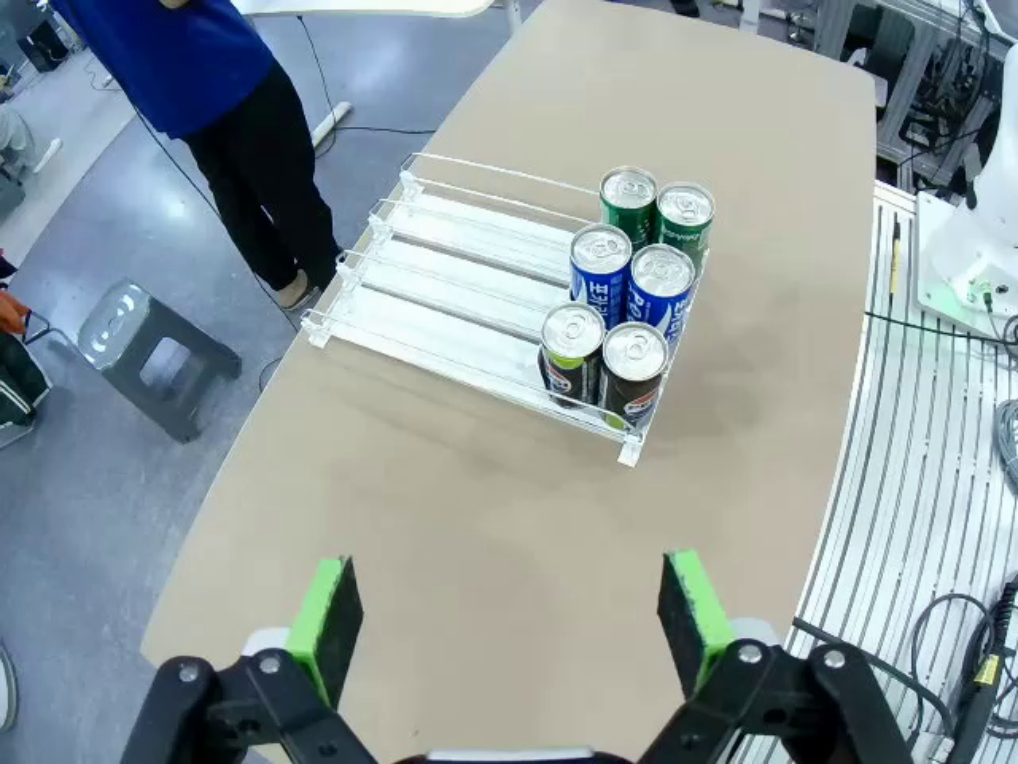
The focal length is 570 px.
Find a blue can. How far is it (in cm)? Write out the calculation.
Position in the image: (598, 250)
Edge pixels: (571, 276), (627, 276)
Span in pixels = 627 − 571 = 56 px
Actual span ≈ 4.6 cm
Distance = focal length × actual span ÷ span in pixels = 570 × 4.6 ÷ 56 = 46.8 cm
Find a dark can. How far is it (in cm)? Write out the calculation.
Position in the image: (633, 362)
Edge pixels: (602, 372), (661, 377)
Span in pixels = √((661 − 602)² + (377 − 372)²) = 59 px
Actual span ≈ 4.6 cm
Distance = focal length × actual span ÷ span in pixels = 570 × 4.6 ÷ 59 = 44.4 cm
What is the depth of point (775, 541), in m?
0.478
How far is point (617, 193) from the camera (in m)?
0.481
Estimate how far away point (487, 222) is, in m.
0.653
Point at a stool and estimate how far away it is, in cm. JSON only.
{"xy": [124, 327], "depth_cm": 127.4}
